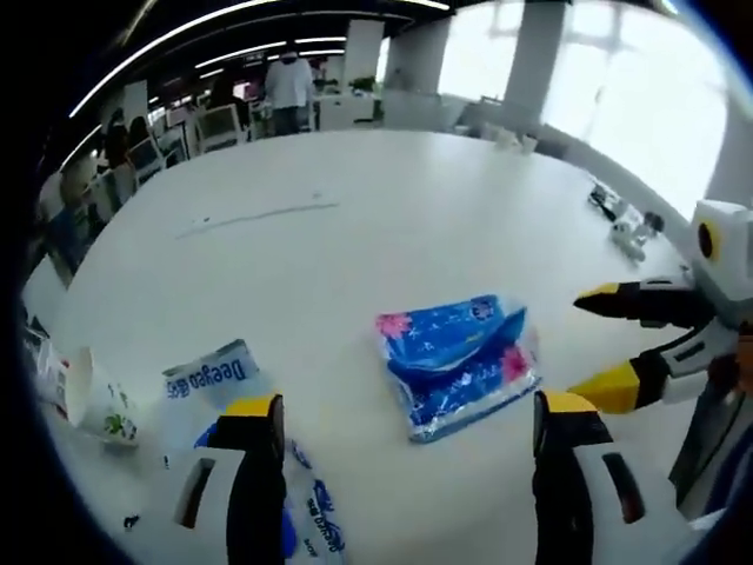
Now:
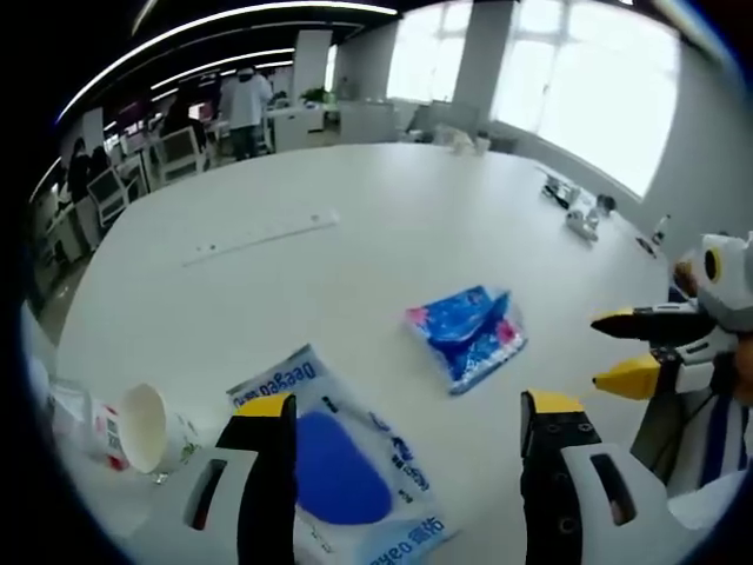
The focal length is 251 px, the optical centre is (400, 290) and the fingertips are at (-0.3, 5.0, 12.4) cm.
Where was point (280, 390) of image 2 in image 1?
[207, 384]
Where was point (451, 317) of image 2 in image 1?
[441, 333]
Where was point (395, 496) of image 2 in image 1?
[301, 544]
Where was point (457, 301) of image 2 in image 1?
[456, 312]
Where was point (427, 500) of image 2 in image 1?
[335, 562]
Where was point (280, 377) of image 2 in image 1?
[207, 370]
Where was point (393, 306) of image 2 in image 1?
[369, 310]
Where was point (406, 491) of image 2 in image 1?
[312, 543]
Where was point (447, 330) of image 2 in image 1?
[428, 352]
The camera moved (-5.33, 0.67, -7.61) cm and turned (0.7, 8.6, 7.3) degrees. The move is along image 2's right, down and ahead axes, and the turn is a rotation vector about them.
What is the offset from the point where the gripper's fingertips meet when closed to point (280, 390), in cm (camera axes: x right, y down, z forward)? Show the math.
In image 1: (207, 384)
Lens distortion: too large to triangulate
Estimated depth ≈ 19.7 cm
Right of the camera ≈ -11.0 cm
Down from the camera ≈ 9.1 cm
From the fingertips = (right, down, depth) − fingertips = (-11.0, 9.1, 19.7) − (-0.3, 5.0, 12.4) = (-10.7, 4.1, 7.3) cm
Between the fingers? no
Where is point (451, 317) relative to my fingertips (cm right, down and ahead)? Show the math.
In image 1: (441, 333)
Lens distortion: small
With the camera's turn undone = (441, 333) rotated by (-0.7, -8.6, -7.3) degrees = (408, 332)
Shift in x = 408 − 451 = -43 px
Pixels from centre = 408 − 400 = 8 px
Depth = (focal length × move right − pixels from centre × move ahead) / shift = (251 × (-5.33) − 8 × (-7.61)) / (-43) = (-1337.83 − (-60.88)) / (-43) = -1276.95 / (-43) = 29.7 cm
Right of the camera = (x − centre x) × depth / focal length = (451 − 400) × 29.7 / 251 = 6.0 cm
Down from the camera = (y − centre y) × depth / focal length = (317 − 290) × 29.7 / 251 = 3.2 cm
From the fingertips = (right, down, depth) − fingertips = (6.0, 3.2, 29.7) − (-0.3, 5.0, 12.4) = (6.3, -1.8, 17.3) cm
Between the fingers? no
